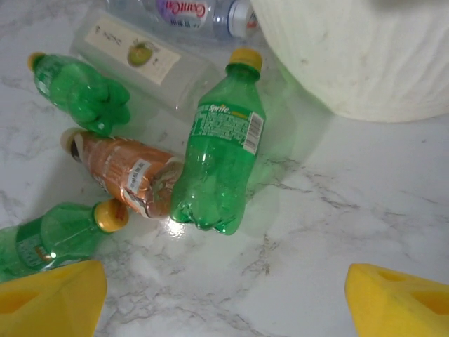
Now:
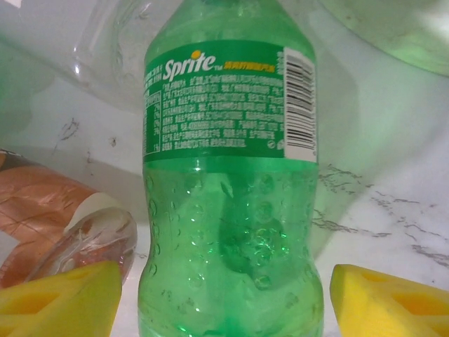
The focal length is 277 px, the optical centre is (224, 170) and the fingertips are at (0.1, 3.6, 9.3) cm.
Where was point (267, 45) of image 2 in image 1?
[247, 109]
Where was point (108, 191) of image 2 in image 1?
[177, 157]
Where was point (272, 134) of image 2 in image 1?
[240, 139]
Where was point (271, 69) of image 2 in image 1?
[246, 118]
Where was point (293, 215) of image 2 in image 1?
[241, 170]
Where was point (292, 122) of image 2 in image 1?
[249, 137]
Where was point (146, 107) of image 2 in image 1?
[198, 118]
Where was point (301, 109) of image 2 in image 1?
[253, 134]
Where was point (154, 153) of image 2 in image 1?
[198, 134]
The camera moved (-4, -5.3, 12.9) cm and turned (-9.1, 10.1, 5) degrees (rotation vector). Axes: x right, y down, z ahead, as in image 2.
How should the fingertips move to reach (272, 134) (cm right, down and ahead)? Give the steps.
In image 1: (240, 139)
Lens distortion: small
With the camera's turn undone = (240, 139) rotated by (9.1, -10.1, -5) degrees = (186, 94)
Shift in x = 186 - 272 = -86 px
Pixels from centre = 186 - 224 = -38 px
Depth = (focal length × move right - pixels from centre × move ahead) / shift = (277 × (-4) - (-38) × 12.9) / (-86) = (-1108 - (-490.2)) / (-86) = -617.8 / (-86) = 7.2 cm
Right of the camera = (x - centre x) × depth / focal length = (272 - 224) × 7.2 / 277 = 1.2 cm
Down from the camera = (y - centre y) × depth / focal length = (134 - 170) × 7.2 / 277 = -0.9 cm
Offset = (right, down, depth) - fingertips = (1.2, -0.9, 7.2) - (0.1, 3.6, 9.3) = (1.1, -4.5, -2.1) cm
If I closed now, would that point be between the fingertips? no
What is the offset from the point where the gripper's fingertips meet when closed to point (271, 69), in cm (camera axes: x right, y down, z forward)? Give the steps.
In image 1: (246, 118)
Lens distortion: small
With the camera's turn undone = (246, 118) rotated by (9.1, -10.1, -5) degrees = (190, 71)
Shift in x = 190 - 271 = -81 px
Pixels from centre = 190 - 224 = -34 px
Depth = (focal length × move right - pixels from centre × move ahead) / shift = (277 × (-4) - (-34) × 12.9) / (-81) = (-1108 - (-438.6)) / (-81) = -669.4 / (-81) = 8.3 cm
Right of the camera = (x - centre x) × depth / focal length = (271 - 224) × 8.3 / 277 = 1.4 cm
Down from the camera = (y - centre y) × depth / focal length = (69 - 170) × 8.3 / 277 = -3.0 cm
Offset = (right, down, depth) - fingertips = (1.4, -3.0, 8.3) - (0.1, 3.6, 9.3) = (1.3, -6.6, -1.0) cm
If I closed now, would that point be between the fingertips? no
